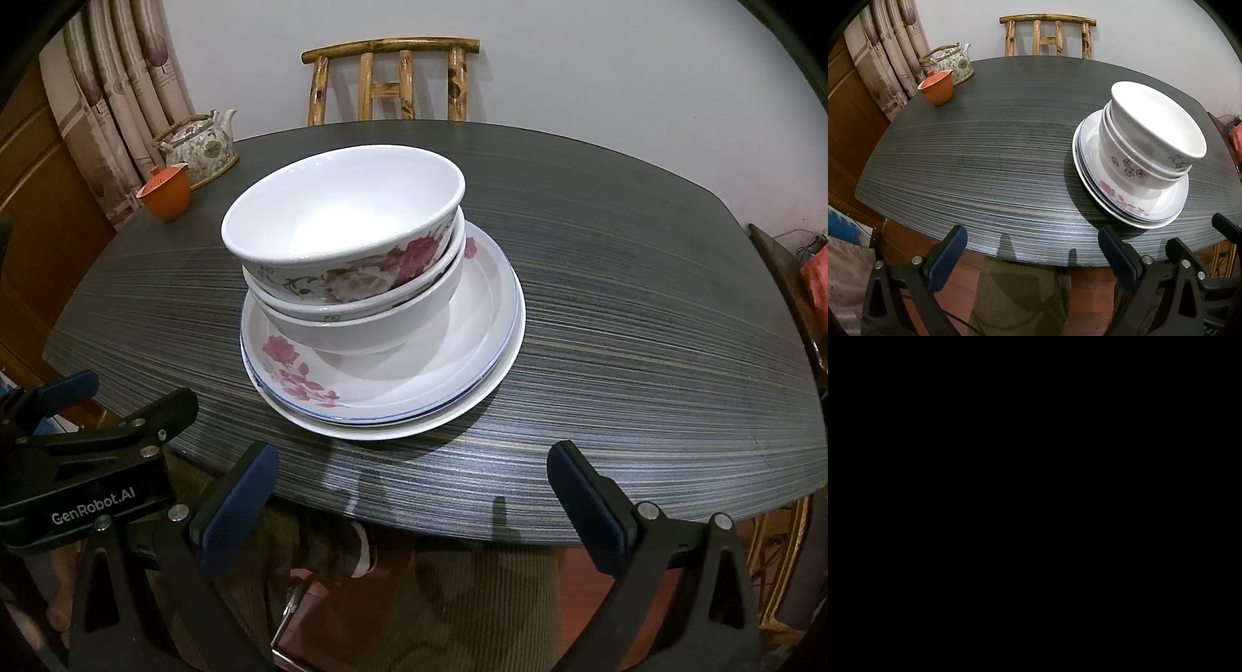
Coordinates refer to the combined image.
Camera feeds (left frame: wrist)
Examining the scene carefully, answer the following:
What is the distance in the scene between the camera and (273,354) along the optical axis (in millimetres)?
183

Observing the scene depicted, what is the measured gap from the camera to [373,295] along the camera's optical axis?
0.398ft

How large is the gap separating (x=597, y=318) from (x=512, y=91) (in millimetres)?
644

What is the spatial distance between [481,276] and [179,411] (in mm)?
198

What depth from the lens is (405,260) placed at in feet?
0.373

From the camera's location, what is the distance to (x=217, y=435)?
7.38 inches

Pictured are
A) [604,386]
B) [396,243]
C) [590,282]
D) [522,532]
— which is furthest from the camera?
[590,282]

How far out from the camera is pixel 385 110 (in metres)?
0.623

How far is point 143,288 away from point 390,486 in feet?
1.212

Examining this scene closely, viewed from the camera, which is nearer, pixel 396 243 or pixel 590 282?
pixel 396 243

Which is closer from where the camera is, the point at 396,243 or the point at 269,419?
the point at 396,243

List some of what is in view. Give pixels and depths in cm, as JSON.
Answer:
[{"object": "dark striped table", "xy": [646, 309], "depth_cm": 22.3}]

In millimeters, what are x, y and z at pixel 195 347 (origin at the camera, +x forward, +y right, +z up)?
(229, -184, 4)

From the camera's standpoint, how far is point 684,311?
221mm

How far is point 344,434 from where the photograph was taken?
15.0 cm

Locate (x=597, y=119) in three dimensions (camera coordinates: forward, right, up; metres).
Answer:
(0.493, 0.435, 0.541)

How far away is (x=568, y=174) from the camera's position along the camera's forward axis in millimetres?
349

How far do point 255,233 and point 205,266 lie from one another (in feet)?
0.686
